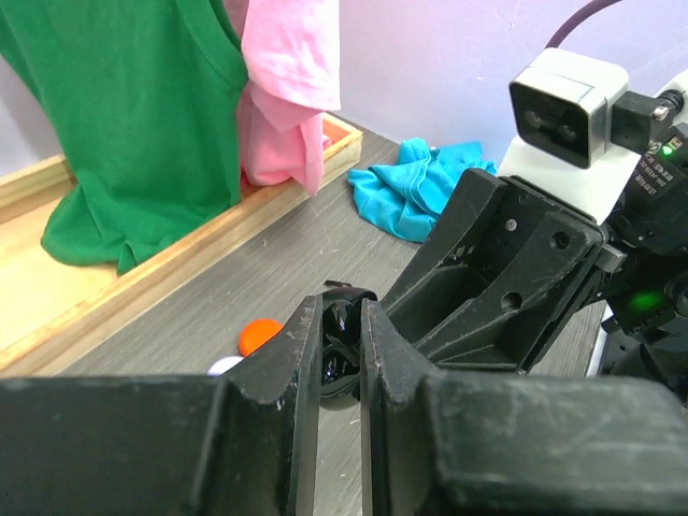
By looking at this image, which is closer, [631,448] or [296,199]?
[631,448]

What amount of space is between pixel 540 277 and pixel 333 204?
439mm

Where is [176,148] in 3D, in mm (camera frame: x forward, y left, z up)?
(424, 169, 112)

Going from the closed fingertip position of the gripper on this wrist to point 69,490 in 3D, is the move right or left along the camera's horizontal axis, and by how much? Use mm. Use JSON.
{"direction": "left", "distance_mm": 17}

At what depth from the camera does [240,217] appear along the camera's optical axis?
0.49m

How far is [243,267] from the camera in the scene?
501 mm

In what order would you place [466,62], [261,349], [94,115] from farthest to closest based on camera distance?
[466,62], [94,115], [261,349]

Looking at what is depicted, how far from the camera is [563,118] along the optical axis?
0.573 ft

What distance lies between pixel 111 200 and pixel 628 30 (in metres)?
0.66

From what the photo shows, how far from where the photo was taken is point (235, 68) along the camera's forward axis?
346mm

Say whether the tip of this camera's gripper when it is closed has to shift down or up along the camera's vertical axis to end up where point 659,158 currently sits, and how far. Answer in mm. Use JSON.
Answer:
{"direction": "up", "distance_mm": 69}

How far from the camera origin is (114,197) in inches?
20.18

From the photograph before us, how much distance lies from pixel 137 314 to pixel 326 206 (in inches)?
11.02

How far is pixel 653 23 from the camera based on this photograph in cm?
48.6

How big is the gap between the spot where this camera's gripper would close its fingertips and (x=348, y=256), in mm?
386

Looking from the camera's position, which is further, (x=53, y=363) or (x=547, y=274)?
(x=53, y=363)

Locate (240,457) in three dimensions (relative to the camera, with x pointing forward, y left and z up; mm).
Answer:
(45, 11, -21)

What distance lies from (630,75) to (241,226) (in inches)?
20.49

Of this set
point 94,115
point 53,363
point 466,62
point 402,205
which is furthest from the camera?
point 466,62

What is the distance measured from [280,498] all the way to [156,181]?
0.47 m

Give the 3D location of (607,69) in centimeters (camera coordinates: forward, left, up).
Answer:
(16.8, -10.6, 7.7)

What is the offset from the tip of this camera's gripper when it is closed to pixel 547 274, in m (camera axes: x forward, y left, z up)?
(0.027, -0.088, 0.011)

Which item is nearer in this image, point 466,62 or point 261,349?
point 261,349

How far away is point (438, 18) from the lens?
2.019 ft

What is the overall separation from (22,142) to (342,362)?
1.995 ft

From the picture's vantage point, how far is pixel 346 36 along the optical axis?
71.4 centimetres

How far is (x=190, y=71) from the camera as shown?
1.148ft
